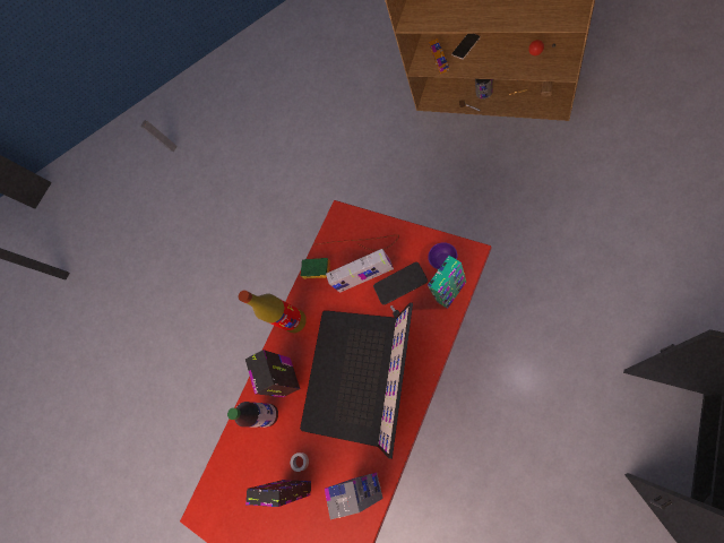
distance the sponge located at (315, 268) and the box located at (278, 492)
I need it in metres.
0.64 meters
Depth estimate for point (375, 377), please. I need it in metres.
1.23 meters
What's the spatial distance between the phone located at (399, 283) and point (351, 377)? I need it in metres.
0.31 meters
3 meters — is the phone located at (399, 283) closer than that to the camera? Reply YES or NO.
YES
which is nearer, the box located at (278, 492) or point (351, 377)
the box located at (278, 492)
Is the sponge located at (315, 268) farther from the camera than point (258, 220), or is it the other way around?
point (258, 220)
